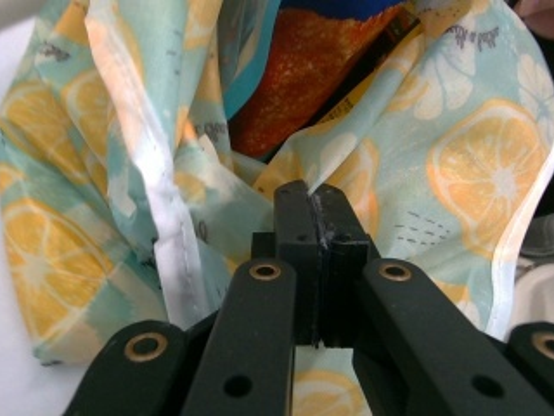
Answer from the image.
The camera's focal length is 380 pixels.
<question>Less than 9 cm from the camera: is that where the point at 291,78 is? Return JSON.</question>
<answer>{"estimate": false}</answer>
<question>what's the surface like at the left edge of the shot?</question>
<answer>It's a plain white or pale surface, with no clear detail showing what it is.</answer>
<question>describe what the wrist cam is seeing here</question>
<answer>A black two-finger gripper reaches in from the bottom with its jaws closed or nearly closed. In front of it is a crumpled light teal bag or fabric printed with citrus slices and white flowers, edged in white. Something with an orange-red textured print and some blue shows through the opening at the top.</answer>
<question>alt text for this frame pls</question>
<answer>Black robot gripper in front of an open, citrus-print teal bag or fabric with an orange-red item inside.</answer>
